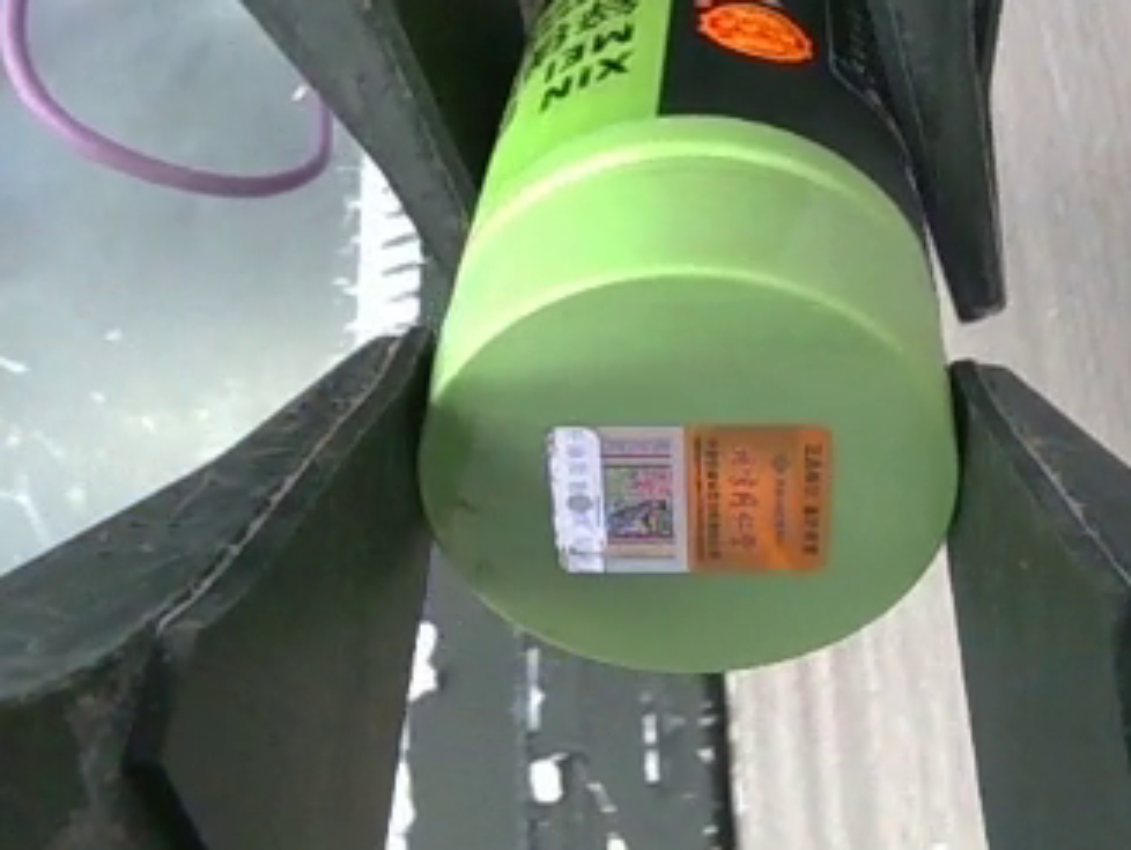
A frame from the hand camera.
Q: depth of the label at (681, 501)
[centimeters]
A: 13.5 cm
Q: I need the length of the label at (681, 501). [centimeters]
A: 2.5 cm
